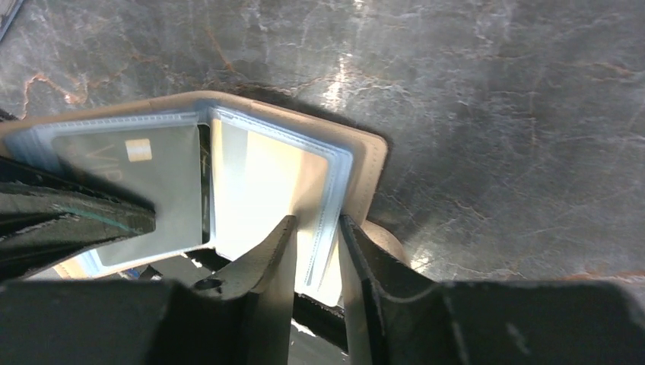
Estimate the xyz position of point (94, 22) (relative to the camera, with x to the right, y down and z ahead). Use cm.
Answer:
(-11.9, -8.5, 17.1)

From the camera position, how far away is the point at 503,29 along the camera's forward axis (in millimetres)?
97

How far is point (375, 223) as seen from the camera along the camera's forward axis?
149mm

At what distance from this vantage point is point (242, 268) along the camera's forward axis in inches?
3.36

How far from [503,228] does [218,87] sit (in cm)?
13.6

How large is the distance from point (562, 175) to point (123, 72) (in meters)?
0.21

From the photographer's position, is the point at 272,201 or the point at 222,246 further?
the point at 222,246

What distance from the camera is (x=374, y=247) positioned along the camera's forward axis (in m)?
0.10

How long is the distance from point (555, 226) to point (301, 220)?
100 mm

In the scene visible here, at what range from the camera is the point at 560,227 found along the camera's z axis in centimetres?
11.5

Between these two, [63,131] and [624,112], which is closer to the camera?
[624,112]

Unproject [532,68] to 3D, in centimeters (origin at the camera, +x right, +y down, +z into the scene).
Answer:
(6.4, -3.5, 9.8)

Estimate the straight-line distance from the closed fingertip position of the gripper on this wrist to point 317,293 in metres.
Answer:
0.05

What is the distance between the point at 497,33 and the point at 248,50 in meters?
0.09

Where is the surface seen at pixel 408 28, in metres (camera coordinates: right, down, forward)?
(0.029, -0.052, 0.108)

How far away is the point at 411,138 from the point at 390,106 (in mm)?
14

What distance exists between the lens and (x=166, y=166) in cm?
14.6

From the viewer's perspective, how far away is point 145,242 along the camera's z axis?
0.16 m

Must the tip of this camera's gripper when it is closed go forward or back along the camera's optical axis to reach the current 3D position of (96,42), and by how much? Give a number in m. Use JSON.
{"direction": "forward", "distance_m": 0.028}

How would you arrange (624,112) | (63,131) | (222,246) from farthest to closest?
(222,246) > (63,131) > (624,112)

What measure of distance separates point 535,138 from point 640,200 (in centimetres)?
3.6

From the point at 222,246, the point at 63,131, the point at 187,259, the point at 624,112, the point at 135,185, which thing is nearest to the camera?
the point at 624,112

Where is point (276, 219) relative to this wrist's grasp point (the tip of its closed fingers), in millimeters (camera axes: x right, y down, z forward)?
(-21, 0, 11)

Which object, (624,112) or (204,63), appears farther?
(204,63)

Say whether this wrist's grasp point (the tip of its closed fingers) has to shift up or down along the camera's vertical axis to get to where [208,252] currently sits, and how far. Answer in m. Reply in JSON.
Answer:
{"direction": "down", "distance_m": 0.030}

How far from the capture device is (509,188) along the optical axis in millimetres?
117

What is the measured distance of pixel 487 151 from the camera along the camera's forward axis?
0.11 meters
